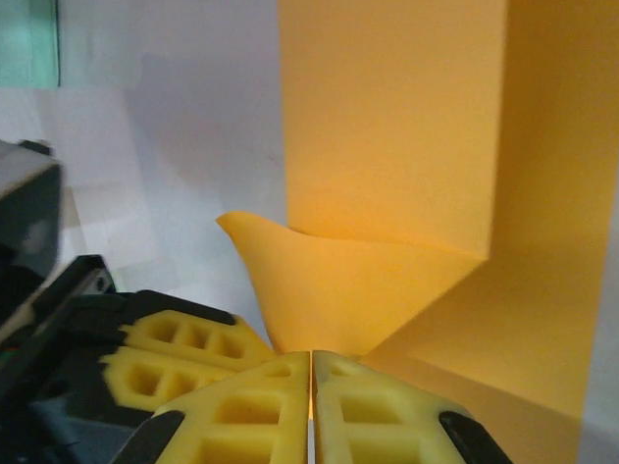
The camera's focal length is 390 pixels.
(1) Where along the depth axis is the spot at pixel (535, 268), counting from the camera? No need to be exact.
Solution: about 0.09 meters
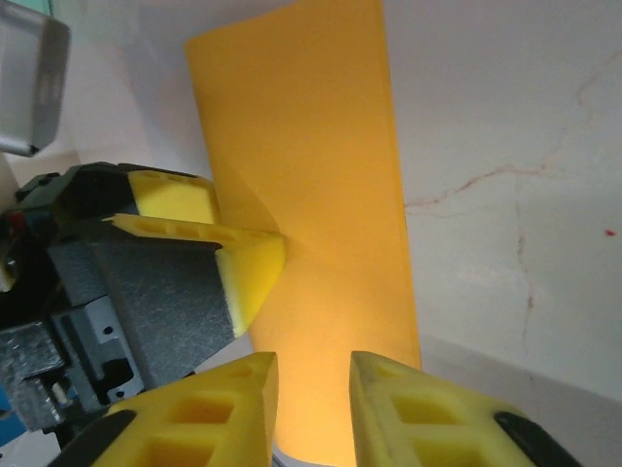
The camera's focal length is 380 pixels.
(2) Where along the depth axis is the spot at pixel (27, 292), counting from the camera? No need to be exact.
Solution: about 0.13 meters
